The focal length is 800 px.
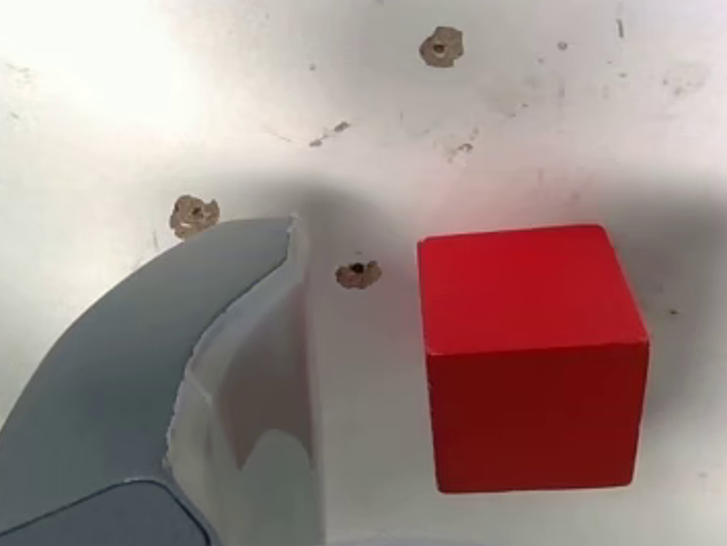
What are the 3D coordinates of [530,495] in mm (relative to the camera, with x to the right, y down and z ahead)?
(47, 63, 228)

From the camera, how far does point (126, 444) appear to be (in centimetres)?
7.8

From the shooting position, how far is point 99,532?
69 millimetres

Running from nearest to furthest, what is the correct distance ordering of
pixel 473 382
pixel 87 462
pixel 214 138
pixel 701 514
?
1. pixel 87 462
2. pixel 473 382
3. pixel 214 138
4. pixel 701 514

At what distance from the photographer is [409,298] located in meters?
0.189

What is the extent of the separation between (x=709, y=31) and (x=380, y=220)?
0.236 ft

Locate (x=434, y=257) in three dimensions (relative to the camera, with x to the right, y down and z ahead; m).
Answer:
(0.014, -0.003, 0.170)

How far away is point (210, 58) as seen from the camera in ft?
0.512

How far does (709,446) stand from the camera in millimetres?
215

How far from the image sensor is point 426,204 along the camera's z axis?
17.5 cm

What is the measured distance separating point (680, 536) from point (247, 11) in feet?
0.622

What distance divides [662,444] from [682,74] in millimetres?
102

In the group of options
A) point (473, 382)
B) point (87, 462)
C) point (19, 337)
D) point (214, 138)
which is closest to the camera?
point (87, 462)

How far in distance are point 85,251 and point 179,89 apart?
4.8 centimetres

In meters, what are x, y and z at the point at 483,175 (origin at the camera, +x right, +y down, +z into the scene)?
(0.025, -0.020, 0.171)

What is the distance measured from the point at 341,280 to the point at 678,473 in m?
0.110

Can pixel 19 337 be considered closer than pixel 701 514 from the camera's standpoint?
Yes

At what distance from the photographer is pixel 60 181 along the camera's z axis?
0.564 ft

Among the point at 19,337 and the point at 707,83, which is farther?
the point at 19,337

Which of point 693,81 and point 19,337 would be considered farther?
point 19,337

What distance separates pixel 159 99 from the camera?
0.161 metres

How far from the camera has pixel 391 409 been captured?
21.0cm
